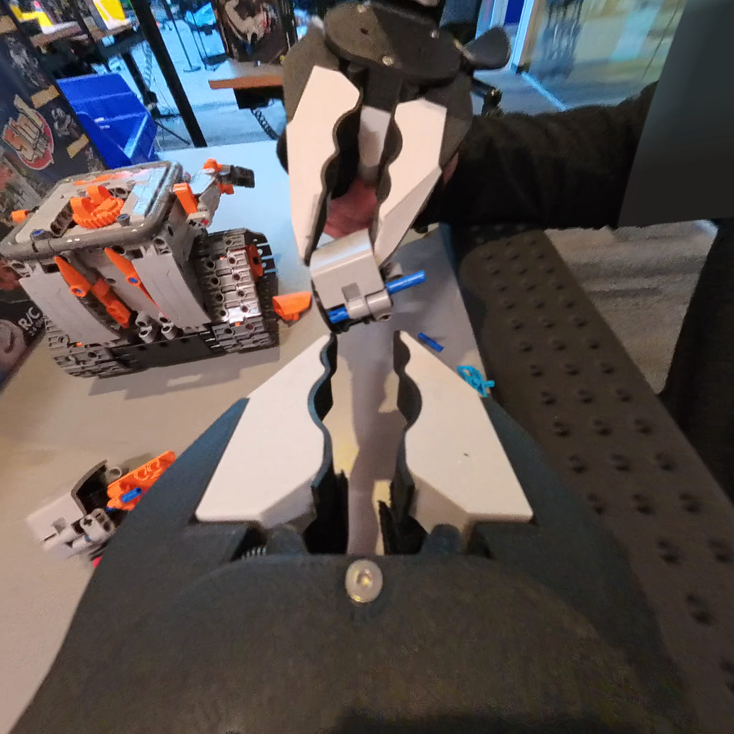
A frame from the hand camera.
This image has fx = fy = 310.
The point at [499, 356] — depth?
Estimated at 22.6 cm.
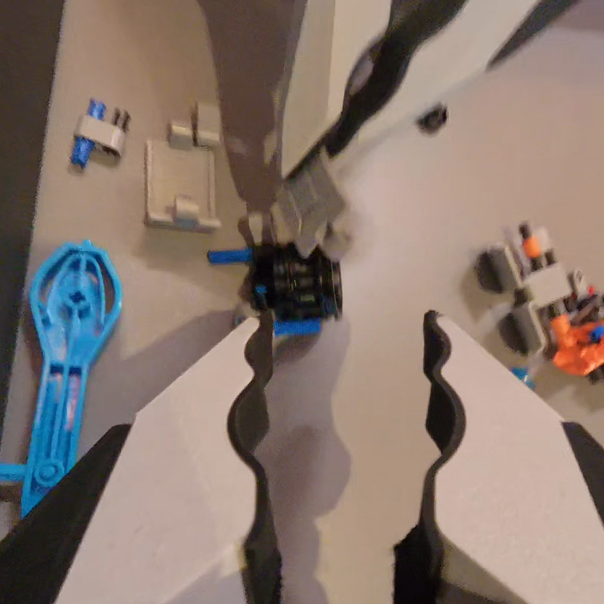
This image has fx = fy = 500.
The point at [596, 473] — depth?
Estimated at 7.4 cm.
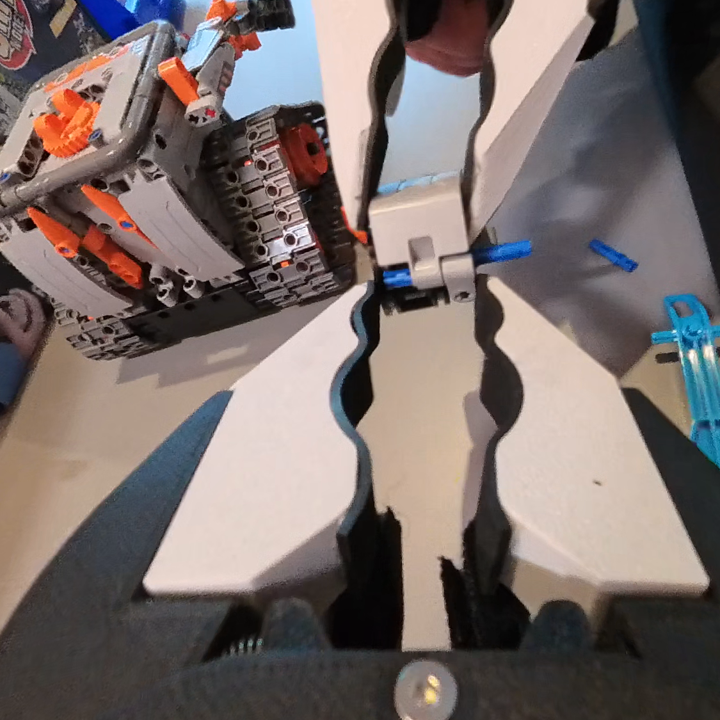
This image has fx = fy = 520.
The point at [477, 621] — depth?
Estimated at 18.2 cm.
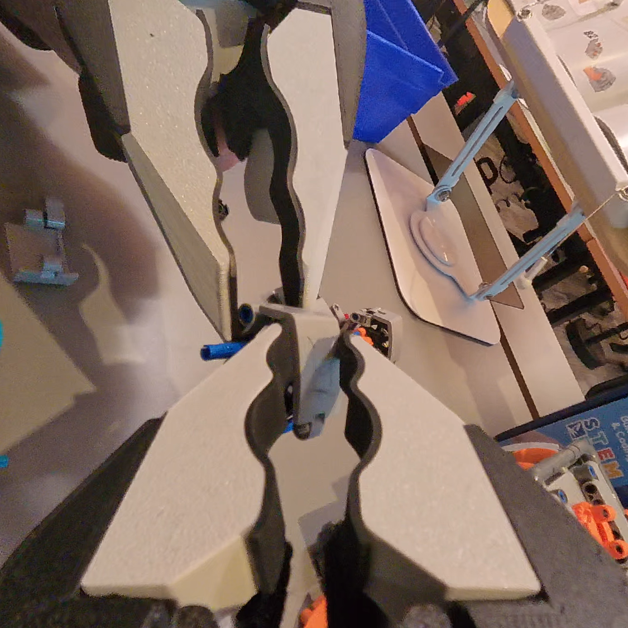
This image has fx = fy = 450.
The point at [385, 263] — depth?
Estimated at 43.7 cm.
